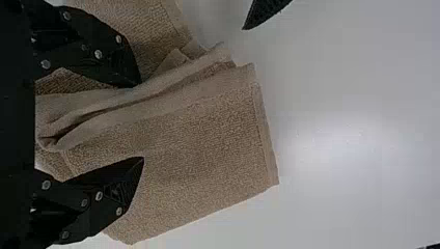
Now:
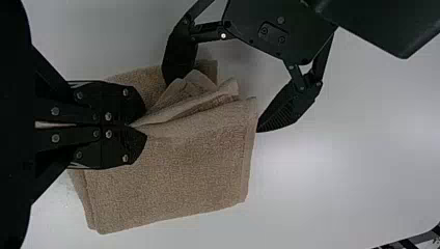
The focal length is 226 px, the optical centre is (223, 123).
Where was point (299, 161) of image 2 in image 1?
[331, 113]
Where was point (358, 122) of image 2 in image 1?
[428, 45]
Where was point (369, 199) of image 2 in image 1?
out of view
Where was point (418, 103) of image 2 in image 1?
out of view
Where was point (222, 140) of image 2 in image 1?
moved
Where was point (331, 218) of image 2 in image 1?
[388, 197]
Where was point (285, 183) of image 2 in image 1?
[314, 147]
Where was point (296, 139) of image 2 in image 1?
[323, 79]
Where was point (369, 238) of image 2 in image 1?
out of view
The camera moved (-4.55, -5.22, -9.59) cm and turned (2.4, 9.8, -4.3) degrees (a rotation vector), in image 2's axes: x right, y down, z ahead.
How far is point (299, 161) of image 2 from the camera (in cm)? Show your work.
Same point in image 1: (331, 113)
Lens distortion: small
Corrected for the turn = (331, 113) rotated by (-2.4, -9.8, 4.3) degrees = (287, 129)
Shift in y = 129 − 161 = -32 px
Pixels from centre = 129 − 123 = 6 px
Depth = (focal length × move down − pixels from centre × move ahead) / shift = (226 × (-5.22) − 6 × (-9.59)) / (-32) = (-1179.72 − (-57.54)) / (-32) = -1122.18 / (-32) = 35.1 cm
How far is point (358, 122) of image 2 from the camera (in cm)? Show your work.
Same point in image 1: (428, 45)
Lens distortion: small
Corrected for the turn = (428, 45) rotated by (-2.4, -9.8, 4.3) degrees = (369, 76)
Shift in y = 76 − 122 = -46 px
Pixels from centre = 76 − 123 = -47 px
Depth = (focal length × move down − pixels from centre × move ahead) / shift = (226 × (-5.22) − (-47) × (-9.59)) / (-46) = (-1179.72 − 450.73) / (-46) = -1630.45 / (-46) = 35.4 cm
